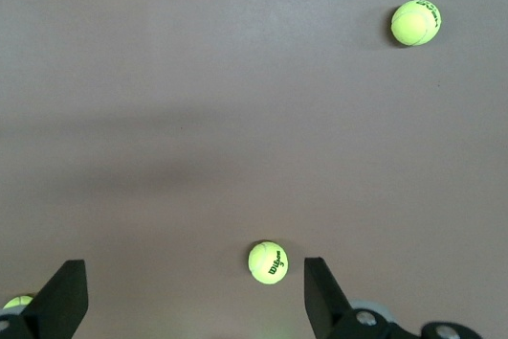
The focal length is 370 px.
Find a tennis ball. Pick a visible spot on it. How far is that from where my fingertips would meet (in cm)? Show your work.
Where the fingertips would meet: pixel (195, 263), depth ≈ 16.4 cm
Tennis ball: pixel (416, 19), depth ≈ 53.8 cm
Ahead = object depth - fingertip depth = 53.8 - 16.4 = 37.4 cm
Right of the fingertips ≈ 29.8 cm
Down from the fingertips ≈ -22.0 cm
Straight-line distance = sqrt(ahead^2 + right^2 + down^2) = sqrt(37.4^2 + 29.8^2 + (-22.0)^2) = 52.6 cm
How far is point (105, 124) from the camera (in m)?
0.635
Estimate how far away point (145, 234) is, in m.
0.672
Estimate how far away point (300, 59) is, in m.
0.606
